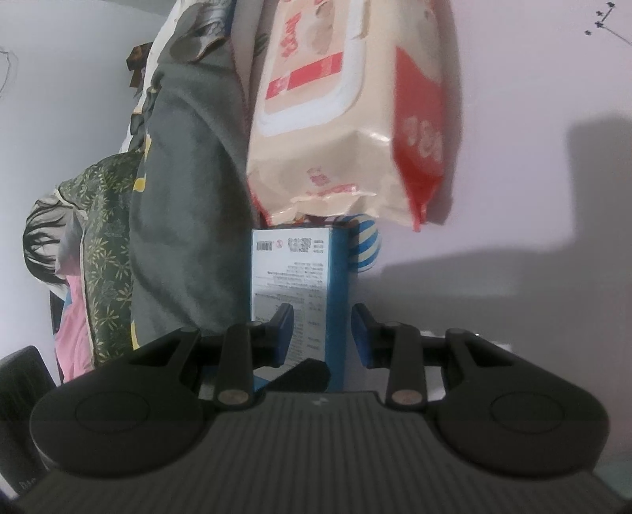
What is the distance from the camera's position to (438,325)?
4.76 inches

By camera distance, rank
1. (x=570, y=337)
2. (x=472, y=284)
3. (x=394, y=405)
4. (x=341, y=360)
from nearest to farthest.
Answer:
(x=394, y=405) → (x=570, y=337) → (x=472, y=284) → (x=341, y=360)

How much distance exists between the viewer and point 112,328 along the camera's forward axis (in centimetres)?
29.9

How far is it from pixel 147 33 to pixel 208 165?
236.4 cm

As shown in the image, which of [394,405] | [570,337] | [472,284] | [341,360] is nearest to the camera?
[394,405]

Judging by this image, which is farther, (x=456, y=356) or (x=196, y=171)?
(x=196, y=171)

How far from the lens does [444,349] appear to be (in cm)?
8.2

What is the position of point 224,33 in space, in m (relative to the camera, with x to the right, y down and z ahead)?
(-0.078, -0.173, 0.173)

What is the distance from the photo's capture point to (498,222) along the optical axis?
4.07 inches

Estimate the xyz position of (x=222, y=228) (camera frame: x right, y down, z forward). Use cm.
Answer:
(-5.8, -1.5, 16.1)

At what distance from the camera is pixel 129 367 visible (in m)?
0.061

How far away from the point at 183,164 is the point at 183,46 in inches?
4.38

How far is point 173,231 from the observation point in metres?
0.164

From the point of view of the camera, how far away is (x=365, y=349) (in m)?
0.095

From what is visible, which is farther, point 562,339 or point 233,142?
point 233,142

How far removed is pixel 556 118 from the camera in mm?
82

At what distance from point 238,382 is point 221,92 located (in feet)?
0.568

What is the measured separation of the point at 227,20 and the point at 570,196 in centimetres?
26.0

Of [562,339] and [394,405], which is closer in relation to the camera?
[394,405]

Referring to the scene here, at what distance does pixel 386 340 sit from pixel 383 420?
43mm

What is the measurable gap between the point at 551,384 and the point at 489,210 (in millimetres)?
74

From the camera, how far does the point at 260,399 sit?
0.197 ft

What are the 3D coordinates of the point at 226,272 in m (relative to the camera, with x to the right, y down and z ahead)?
(-0.056, 0.010, 0.164)
